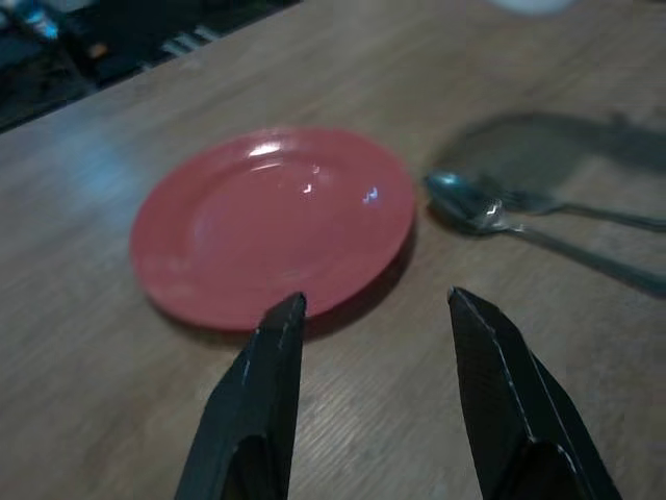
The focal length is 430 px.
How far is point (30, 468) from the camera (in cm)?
22.2
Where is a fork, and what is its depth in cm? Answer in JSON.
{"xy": [535, 203], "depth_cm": 31.1}
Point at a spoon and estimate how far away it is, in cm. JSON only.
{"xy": [472, 213], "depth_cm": 29.9}
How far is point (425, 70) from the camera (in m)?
0.49
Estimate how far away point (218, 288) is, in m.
0.28
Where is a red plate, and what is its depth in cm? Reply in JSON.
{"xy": [274, 214], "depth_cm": 33.1}
